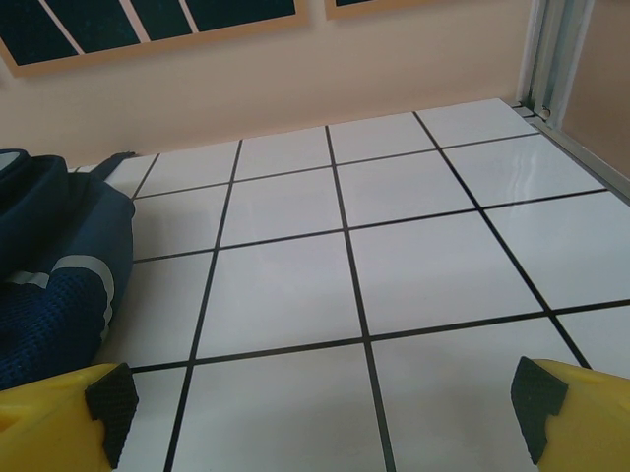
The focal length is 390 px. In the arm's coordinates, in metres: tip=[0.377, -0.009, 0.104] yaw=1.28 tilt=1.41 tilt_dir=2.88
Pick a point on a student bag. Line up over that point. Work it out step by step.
Student bag: at (54, 276)
Where the gripper would land: below the picture
Gap right in the picture ≈ -0.137 m
Gap up in the picture ≈ 0.088 m
Picture right, in the arm's axes = (cos(yaw), sin(yaw)) = (cos(1.28), sin(1.28)) = (0.287, 0.958)
Picture up, in the arm's axes = (-sin(yaw), cos(yaw)) = (-0.958, 0.287)
Move = gap right × picture right + gap up × picture up = -0.137 × (0.287, 0.958) + 0.088 × (-0.958, 0.287) = (-0.124, -0.106) m
Target = tip + move = (0.377, -0.009) + (-0.124, -0.106) = (0.253, -0.115) m
Distance to move = √((-0.124)² + (-0.106)²) = 0.163 m
Lined up already (within 0.02 m)? 0.163 ≥ 0.02, so no
